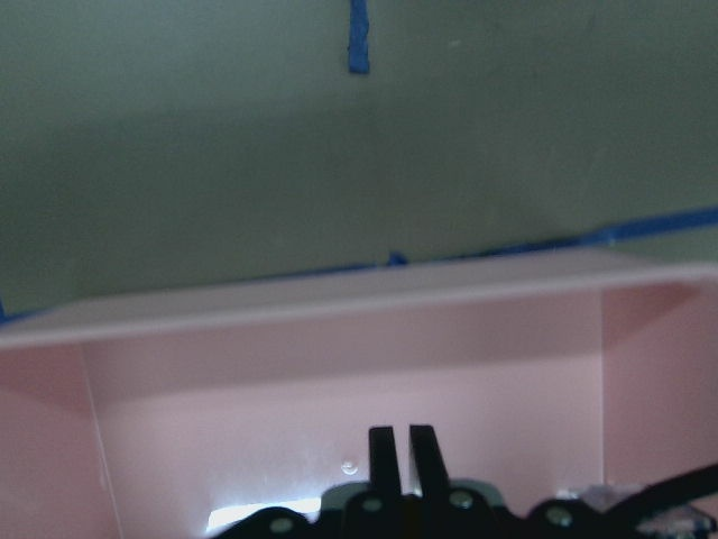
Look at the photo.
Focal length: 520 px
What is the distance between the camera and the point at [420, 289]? 214 millimeters
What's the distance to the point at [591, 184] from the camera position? 282 millimeters
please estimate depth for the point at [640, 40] 268 millimeters
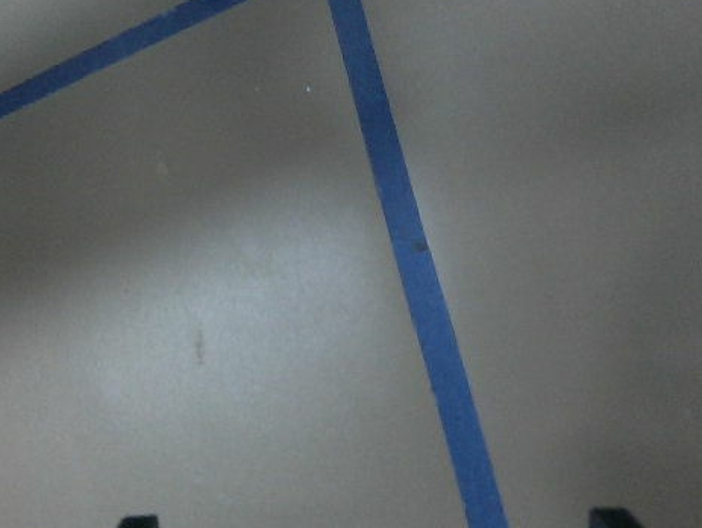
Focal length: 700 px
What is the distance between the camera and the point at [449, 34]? 205 millimeters
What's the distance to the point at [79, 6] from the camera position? 254 millimeters
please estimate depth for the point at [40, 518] 229 millimeters
